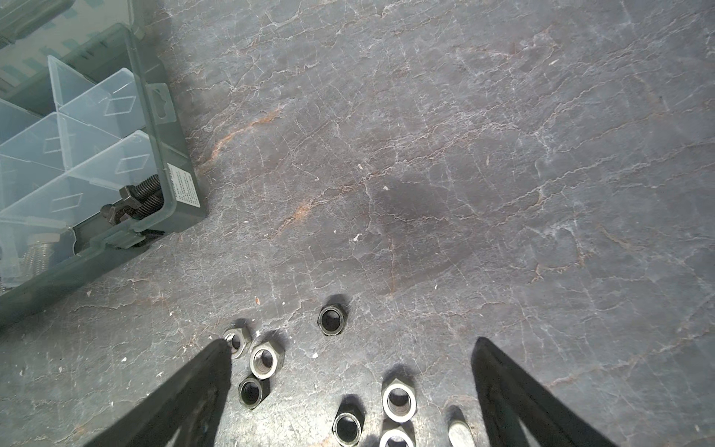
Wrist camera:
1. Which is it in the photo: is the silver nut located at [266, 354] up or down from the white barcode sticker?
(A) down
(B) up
(A)
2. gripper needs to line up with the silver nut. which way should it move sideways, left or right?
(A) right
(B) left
(B)
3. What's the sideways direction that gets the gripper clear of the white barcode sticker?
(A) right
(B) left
(A)
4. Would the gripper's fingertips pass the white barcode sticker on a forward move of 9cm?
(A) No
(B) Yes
(A)
